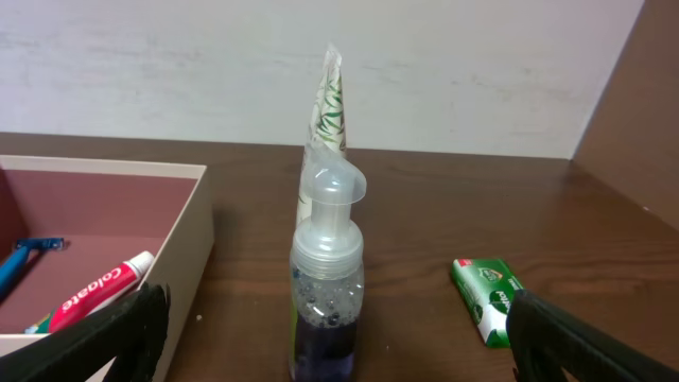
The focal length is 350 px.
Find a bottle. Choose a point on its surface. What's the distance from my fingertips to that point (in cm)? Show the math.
Where the fingertips would meet: at (335, 316), depth ≈ 9.5 cm
Bottle: at (326, 254), depth ≈ 18.4 cm
Ahead = object depth - fingertip depth = 18.4 - 9.5 = 8.9 cm
Right of the fingertips ≈ -0.5 cm
Down from the fingertips ≈ 0.0 cm
Total distance = sqrt(ahead^2 + right^2 + down^2) = sqrt(8.9^2 + (-0.5)^2 + 0.0^2) = 8.9 cm
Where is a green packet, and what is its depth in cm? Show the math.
Pixel: (486, 281)
Edge pixels: (469, 309), (520, 284)
Span in pixels = sqrt((520 - 469)^2 + (309 - 284)^2) = 57 px
Physical span ≈ 5.4 cm
Distance = focal length * physical span / span in pixels = 350 * 5.4 / 57 = 33.2 cm
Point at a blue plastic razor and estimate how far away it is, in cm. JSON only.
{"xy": [27, 244], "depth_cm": 32.7}
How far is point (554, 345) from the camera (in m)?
0.075
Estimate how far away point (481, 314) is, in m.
0.296
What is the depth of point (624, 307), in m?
0.344
